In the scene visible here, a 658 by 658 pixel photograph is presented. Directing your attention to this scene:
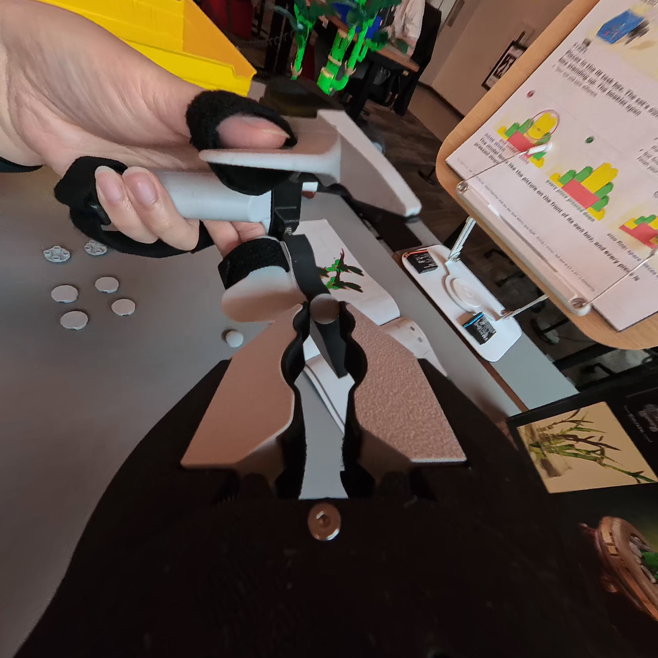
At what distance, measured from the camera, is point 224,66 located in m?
0.348

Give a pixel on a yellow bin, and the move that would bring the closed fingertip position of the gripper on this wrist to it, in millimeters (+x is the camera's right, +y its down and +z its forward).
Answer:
[185, 35], offset (-230, -460, 292)

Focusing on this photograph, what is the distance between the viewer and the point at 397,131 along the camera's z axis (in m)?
3.485

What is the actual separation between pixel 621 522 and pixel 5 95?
479 mm

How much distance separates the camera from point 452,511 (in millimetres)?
52

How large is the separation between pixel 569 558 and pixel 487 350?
0.804ft

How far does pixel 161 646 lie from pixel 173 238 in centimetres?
15.3

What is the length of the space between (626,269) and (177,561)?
422 millimetres

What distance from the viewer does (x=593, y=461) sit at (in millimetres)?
249

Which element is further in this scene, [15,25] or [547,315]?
[547,315]

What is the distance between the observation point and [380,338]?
105 mm

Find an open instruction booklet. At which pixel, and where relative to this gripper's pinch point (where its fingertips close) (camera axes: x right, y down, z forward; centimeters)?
(341,270), offset (1.9, -6.8, 23.1)

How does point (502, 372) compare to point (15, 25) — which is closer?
point (15, 25)

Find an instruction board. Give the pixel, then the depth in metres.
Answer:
[569,178], 0.306 metres

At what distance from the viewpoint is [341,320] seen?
0.129 m

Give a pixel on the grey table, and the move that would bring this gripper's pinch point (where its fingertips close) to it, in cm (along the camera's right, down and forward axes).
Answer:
(107, 391), offset (-15.9, 5.9, 4.6)

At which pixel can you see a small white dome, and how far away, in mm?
(233,338), 259 mm

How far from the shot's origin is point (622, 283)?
28.8 cm

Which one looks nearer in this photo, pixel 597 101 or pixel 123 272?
pixel 123 272

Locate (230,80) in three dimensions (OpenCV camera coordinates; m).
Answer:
(-0.129, -0.328, 0.364)

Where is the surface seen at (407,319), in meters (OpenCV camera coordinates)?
(0.107, -0.013, 0.376)

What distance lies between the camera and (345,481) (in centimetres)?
23.4

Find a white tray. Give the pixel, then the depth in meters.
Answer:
[463,292], 0.472 meters
